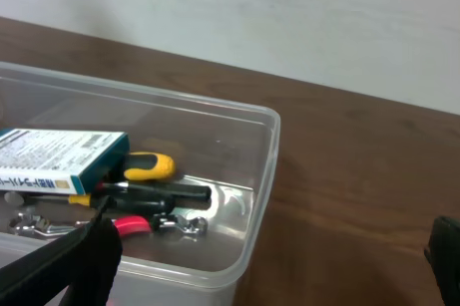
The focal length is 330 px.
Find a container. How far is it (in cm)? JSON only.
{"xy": [216, 133], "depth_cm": 32.8}
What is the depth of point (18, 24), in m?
0.716
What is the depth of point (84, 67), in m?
0.567
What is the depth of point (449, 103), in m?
0.570
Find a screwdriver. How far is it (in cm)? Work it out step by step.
Position in the image: (147, 165)
Edge pixels: (123, 166), (175, 166)
Size in the image = 175 - 123 = 52 px
True size ≈ 5.0 cm
Depth = focal length * true size / size in the image = 330 * 5.0 / 52 = 31.7 cm
